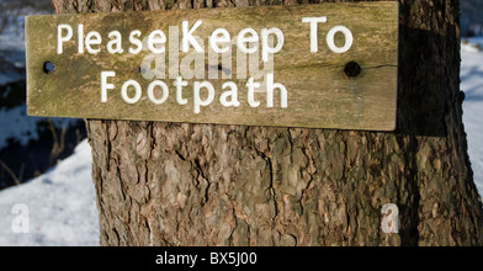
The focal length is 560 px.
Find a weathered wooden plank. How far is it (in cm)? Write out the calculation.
Pixel: (226, 72)
Edge pixels: (30, 64), (396, 64)
Size in the image = 396 - 30 = 366 px
Physical size ≈ 49.0 cm
Depth = focal length * physical size / size in the image = 560 * 49.0 / 366 = 75.0 cm
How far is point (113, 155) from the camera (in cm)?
86.1
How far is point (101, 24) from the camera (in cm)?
80.3
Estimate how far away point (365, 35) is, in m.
0.72
